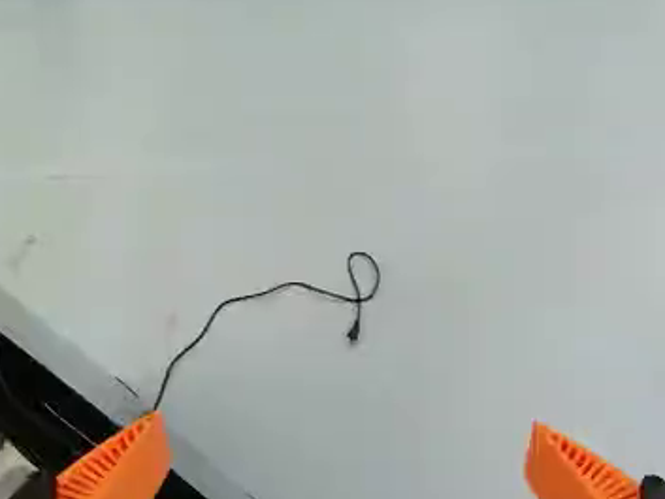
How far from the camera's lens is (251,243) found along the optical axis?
1350 millimetres

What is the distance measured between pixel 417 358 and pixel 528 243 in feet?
1.666

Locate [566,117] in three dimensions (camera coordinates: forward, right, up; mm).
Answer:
(1632, 810, 447)

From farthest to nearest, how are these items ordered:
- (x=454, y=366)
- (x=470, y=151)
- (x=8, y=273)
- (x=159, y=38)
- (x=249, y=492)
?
(x=159, y=38) > (x=470, y=151) > (x=8, y=273) > (x=454, y=366) > (x=249, y=492)

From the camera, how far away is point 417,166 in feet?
4.972

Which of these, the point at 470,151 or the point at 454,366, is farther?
the point at 470,151

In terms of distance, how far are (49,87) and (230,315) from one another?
1.162m

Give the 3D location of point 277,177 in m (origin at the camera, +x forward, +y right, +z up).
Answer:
(1.499, -0.171, 0.215)

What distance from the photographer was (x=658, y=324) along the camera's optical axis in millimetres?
1169

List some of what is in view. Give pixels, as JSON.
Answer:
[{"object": "black cable", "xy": [302, 287]}]

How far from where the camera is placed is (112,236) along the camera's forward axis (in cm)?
137.3

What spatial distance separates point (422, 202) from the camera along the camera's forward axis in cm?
143.2

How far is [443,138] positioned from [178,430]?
1218 mm

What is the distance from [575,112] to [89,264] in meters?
1.655

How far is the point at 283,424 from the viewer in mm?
1034

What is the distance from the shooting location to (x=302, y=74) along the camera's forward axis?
70.53 inches

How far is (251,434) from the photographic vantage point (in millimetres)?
1023

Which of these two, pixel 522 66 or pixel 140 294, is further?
pixel 522 66
